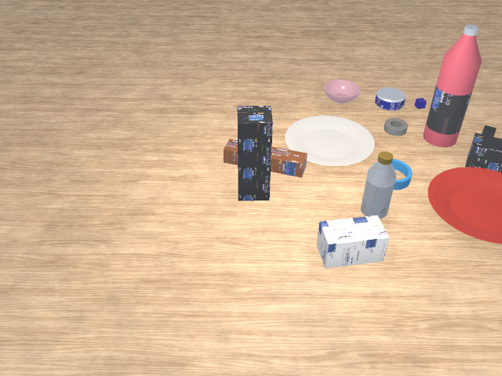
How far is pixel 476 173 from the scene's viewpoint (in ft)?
4.139

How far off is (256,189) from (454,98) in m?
0.549

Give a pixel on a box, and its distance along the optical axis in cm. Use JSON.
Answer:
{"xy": [254, 152], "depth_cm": 111.5}

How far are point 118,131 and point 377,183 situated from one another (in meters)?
0.722

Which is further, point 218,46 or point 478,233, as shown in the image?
point 218,46

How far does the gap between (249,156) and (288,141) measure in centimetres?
26.8

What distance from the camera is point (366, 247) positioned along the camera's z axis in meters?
1.025

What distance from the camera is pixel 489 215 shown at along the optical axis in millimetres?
1169

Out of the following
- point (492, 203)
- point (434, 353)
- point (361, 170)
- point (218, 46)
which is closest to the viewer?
point (434, 353)

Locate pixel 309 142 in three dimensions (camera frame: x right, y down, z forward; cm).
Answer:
(15.5, -11.9, 137.9)

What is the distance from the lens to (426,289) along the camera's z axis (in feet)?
3.308

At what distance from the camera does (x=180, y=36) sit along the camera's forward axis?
190.3cm

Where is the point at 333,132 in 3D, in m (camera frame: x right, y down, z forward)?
(0.225, -0.150, 1.418)

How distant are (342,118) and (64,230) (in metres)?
0.787

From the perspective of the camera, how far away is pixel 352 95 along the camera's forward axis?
1.507 meters

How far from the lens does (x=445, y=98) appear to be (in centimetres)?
129.6

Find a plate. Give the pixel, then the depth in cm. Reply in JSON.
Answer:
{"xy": [330, 140], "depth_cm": 138.9}

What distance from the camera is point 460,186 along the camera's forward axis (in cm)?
124.1

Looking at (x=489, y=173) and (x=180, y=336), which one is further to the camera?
(x=489, y=173)
